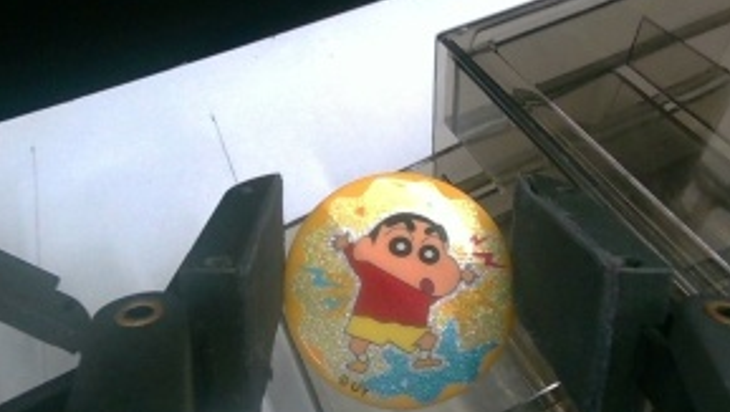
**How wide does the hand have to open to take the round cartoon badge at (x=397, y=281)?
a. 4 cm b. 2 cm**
a

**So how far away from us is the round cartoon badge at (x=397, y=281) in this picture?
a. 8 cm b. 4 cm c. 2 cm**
a

